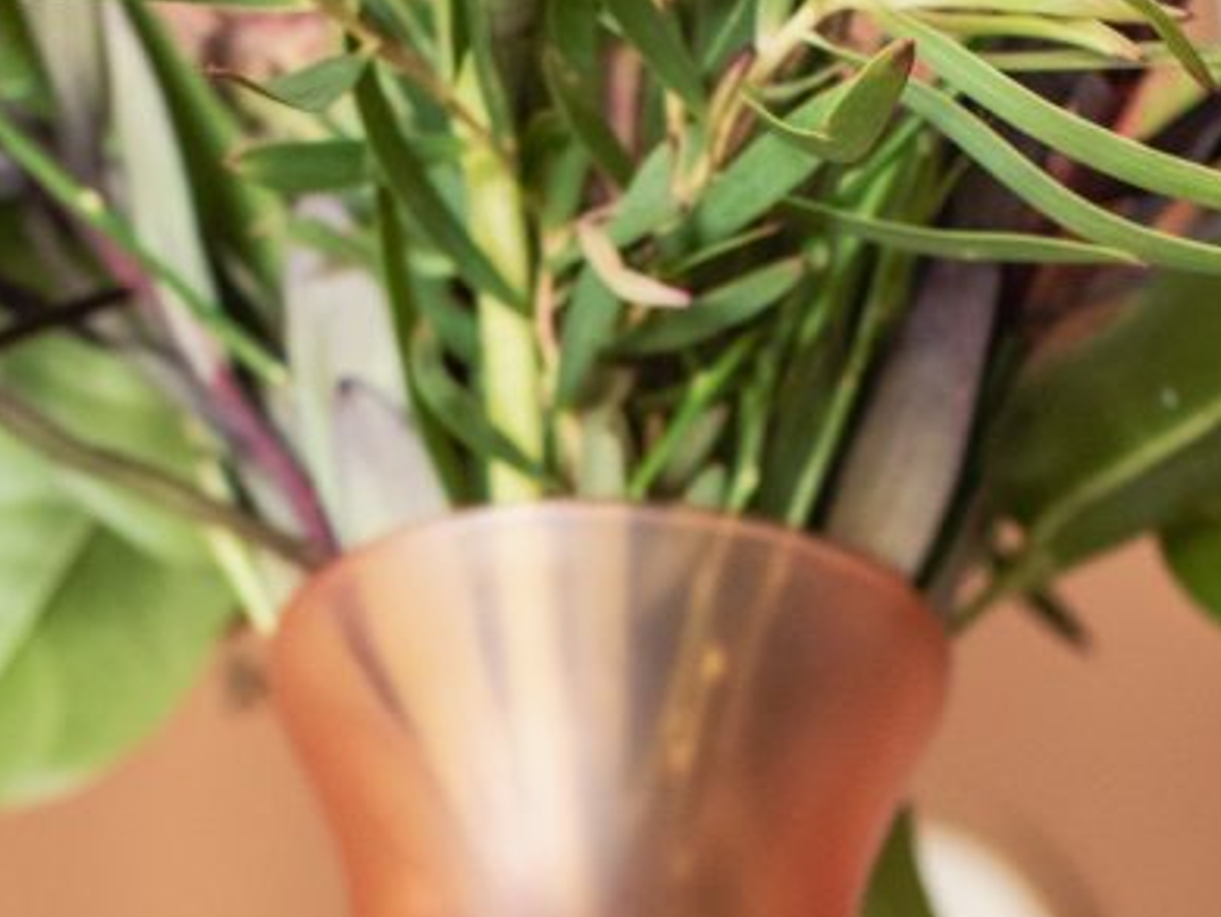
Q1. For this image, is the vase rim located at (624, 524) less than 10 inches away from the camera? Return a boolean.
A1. False

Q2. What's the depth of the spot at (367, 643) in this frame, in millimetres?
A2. It's about 676 millimetres away.

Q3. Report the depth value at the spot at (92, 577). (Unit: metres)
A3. Its depth is about 0.874 metres.

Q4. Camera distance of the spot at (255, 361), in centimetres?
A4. It's roughly 72.5 centimetres from the lens.

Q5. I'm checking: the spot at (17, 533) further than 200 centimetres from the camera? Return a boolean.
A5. False

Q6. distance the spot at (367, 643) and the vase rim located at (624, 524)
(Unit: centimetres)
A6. About 4.8 centimetres, straight-line.

